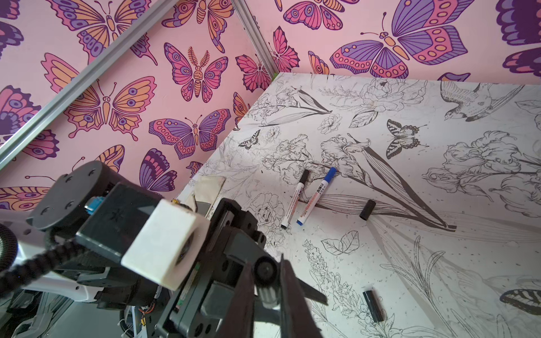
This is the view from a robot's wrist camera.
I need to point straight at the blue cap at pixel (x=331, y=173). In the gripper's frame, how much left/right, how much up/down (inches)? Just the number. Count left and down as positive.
(-5.7, 4.4)

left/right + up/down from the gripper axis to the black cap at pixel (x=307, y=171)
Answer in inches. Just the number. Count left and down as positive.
(-4.0, 5.0)

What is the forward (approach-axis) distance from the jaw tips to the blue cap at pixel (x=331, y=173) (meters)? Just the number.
0.294

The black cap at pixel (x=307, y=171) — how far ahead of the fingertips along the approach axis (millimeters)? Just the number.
327

